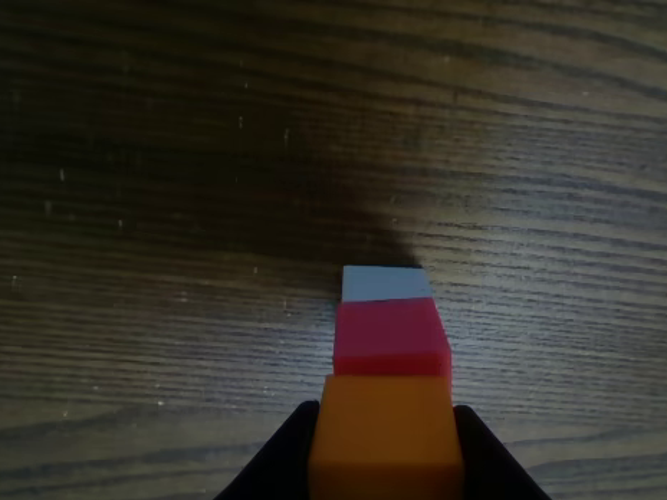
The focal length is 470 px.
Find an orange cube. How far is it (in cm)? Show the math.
Location: (384, 453)
Edge pixels: (312, 446), (459, 446)
Size in the image = 459 - 312 = 147 px
Real size ≈ 2.5 cm
Distance from the camera = focal length × real size / size in the image = 470 × 2.5 / 147 = 8.0 cm
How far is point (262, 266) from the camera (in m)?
0.145
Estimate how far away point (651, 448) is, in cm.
18.0
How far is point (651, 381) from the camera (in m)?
0.169
